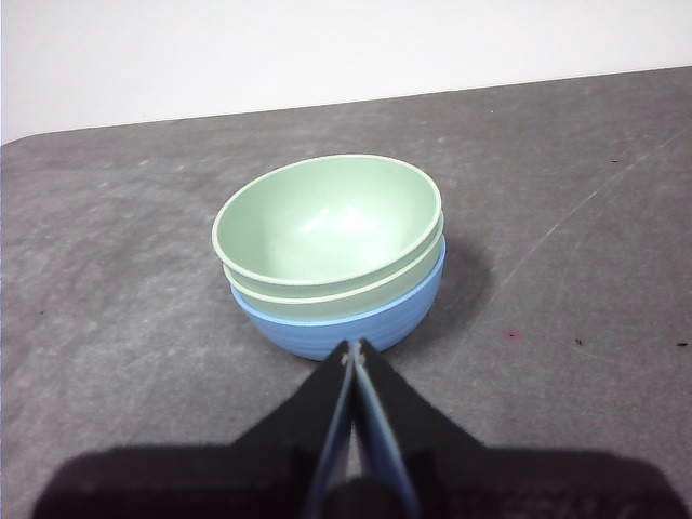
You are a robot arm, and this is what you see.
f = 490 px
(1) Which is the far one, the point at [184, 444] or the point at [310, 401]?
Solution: The point at [184, 444].
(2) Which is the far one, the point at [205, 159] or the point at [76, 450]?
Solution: The point at [205, 159].
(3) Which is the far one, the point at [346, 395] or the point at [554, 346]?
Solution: The point at [554, 346].
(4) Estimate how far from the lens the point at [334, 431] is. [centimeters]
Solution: Approximately 9.3 cm.
